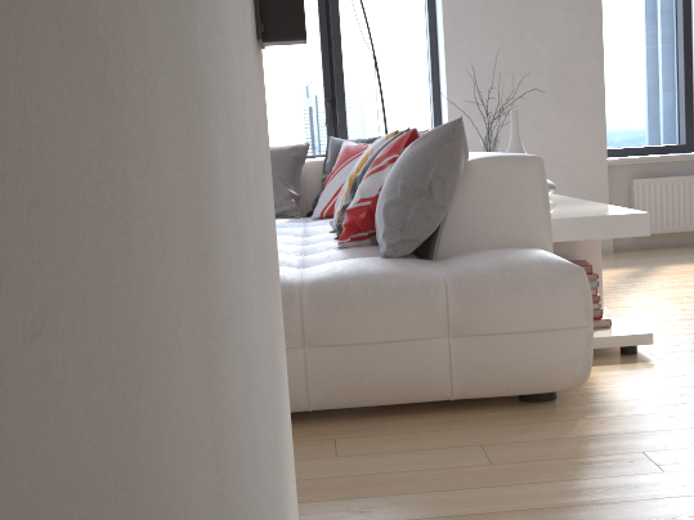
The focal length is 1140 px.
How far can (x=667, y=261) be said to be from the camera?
21.7 feet

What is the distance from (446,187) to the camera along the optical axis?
11.6ft

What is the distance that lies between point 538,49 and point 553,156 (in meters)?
0.67

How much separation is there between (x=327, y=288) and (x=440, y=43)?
170 inches

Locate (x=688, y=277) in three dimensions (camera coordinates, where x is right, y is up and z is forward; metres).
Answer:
(1.78, -0.09, 5.88)

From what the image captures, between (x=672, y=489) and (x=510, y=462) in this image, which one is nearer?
(x=672, y=489)

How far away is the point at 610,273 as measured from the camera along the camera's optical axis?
20.5 ft

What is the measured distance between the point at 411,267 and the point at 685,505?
123cm

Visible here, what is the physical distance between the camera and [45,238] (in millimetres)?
231

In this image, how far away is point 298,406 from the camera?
3.26 meters

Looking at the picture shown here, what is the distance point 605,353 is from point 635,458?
135cm

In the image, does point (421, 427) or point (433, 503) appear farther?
point (421, 427)

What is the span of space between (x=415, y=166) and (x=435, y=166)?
0.25 feet

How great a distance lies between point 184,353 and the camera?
44cm

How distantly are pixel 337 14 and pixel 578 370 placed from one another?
4.61 metres

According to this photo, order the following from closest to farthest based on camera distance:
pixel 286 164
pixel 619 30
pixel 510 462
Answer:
pixel 510 462 < pixel 286 164 < pixel 619 30

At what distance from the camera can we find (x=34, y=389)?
212mm

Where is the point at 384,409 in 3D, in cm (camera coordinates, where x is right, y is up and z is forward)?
(11, -45, 340)

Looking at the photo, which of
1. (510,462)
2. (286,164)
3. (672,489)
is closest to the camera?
(672,489)

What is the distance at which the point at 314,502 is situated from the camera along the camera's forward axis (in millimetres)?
2550

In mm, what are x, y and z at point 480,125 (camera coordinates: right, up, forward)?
(839, 839, 7156)

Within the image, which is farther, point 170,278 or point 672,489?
point 672,489

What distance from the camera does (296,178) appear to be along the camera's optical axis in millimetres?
6120
